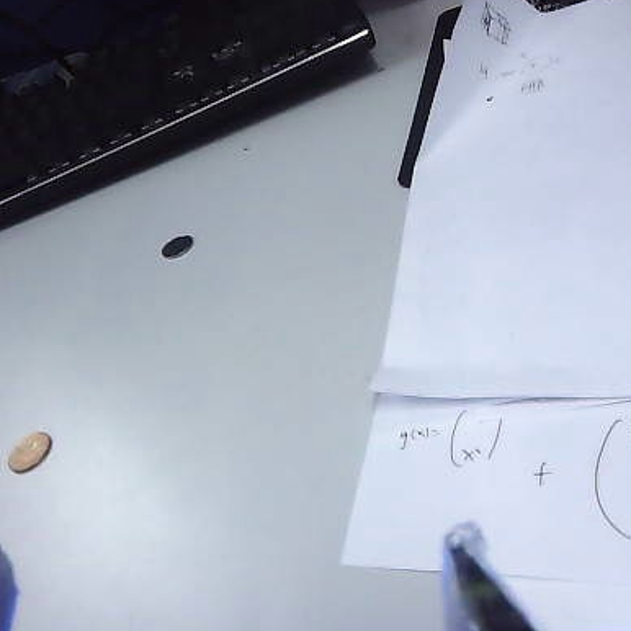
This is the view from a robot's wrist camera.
**Side of the coin located at column 30, row 453 with respect to the end effector: left or right?**
Left.

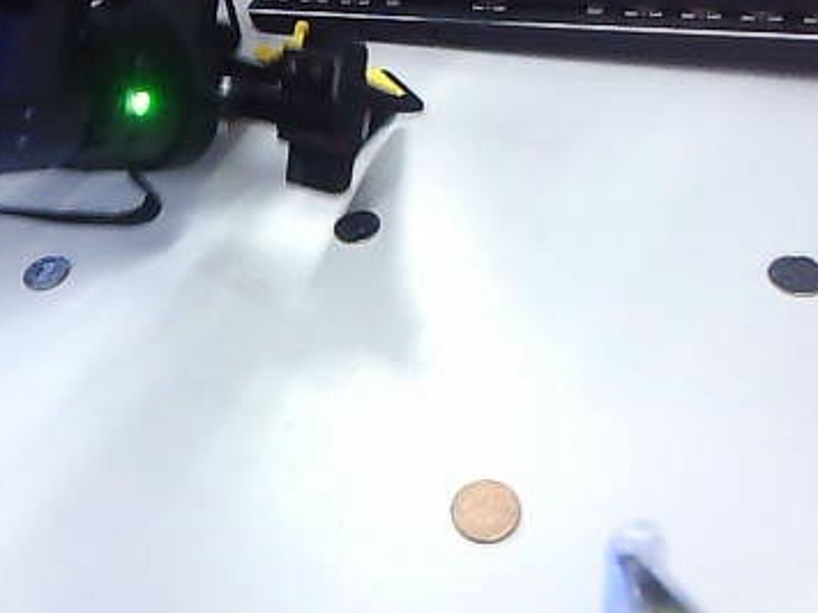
**Side of the coin located at column 485, row 505 with respect to the end effector: left or right?**
Right.

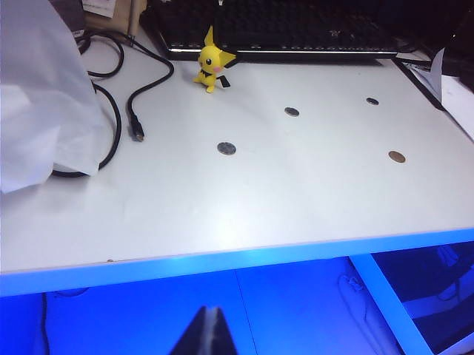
**Side of the white bag located at column 53, row 122 with respect to the end effector: left or right?**
Left.

